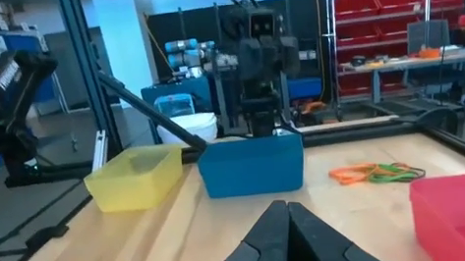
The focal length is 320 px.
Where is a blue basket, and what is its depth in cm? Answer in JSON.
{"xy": [254, 166], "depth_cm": 53.0}
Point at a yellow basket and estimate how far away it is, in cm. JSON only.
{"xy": [130, 186], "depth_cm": 54.0}
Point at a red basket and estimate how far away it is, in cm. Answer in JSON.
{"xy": [400, 0], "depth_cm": 350.4}
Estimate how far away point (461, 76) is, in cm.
328.5
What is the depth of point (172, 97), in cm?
242.6
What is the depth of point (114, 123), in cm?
73.5
